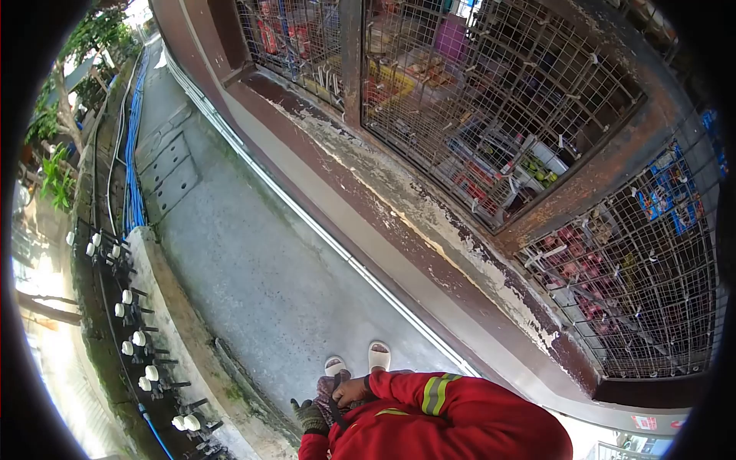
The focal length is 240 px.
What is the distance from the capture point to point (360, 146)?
0.480 meters

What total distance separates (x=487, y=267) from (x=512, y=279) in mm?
63

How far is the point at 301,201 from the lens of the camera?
1.417 m

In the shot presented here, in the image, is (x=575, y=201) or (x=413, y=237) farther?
(x=413, y=237)

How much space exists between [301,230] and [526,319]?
1313mm

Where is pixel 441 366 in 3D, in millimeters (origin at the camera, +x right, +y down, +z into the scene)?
(384, 774, 1188)

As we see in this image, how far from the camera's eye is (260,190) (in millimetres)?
1538

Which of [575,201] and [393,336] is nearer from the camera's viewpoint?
[575,201]

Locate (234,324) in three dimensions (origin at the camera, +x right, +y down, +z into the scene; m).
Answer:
(-0.952, 0.609, 1.304)

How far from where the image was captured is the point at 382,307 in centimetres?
129.5

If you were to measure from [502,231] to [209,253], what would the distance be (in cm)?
184.1

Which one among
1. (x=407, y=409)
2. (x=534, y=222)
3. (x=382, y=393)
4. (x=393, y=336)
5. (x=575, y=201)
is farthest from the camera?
(x=393, y=336)

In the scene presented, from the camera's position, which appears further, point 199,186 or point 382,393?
point 199,186

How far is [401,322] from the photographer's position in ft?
4.107

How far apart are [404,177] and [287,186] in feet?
3.890

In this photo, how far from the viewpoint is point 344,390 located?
0.522 meters

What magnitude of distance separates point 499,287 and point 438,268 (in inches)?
5.62

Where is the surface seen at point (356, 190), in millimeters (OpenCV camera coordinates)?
(-43, -99, 523)

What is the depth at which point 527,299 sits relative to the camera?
390 mm

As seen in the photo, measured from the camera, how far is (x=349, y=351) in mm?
1295

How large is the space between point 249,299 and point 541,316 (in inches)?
61.84

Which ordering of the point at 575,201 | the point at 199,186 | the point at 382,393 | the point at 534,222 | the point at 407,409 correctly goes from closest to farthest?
the point at 575,201 < the point at 534,222 < the point at 407,409 < the point at 382,393 < the point at 199,186

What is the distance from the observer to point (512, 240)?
1.171 ft
